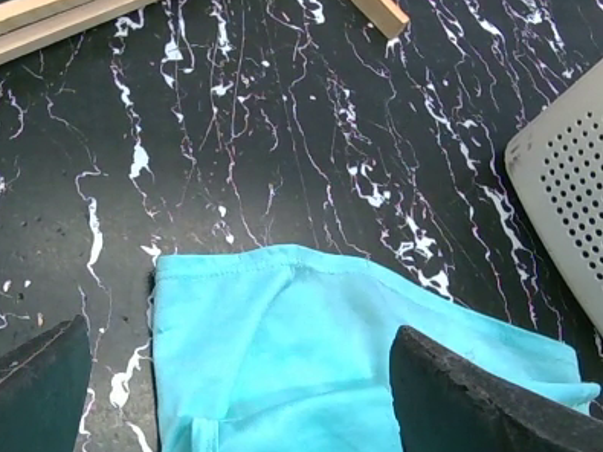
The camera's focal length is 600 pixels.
**the camera and the spot at pixel (x=306, y=300) less than 81 centimeters apart? (Y/N)**
Y

**What is the depth value of the spot at pixel (x=484, y=51) in cm? Digits only.**
64.7

**Tell me how far into the scene the spot at pixel (x=460, y=3) sits, measured from the camera. Answer in cm. Digits only.**
66.8

**What's the depth to the spot at pixel (x=0, y=432) in cm? Digits only.**
9.0

**What's the z-distance of the spot at pixel (x=449, y=87) from the camera in cm? Digits only.**
59.6

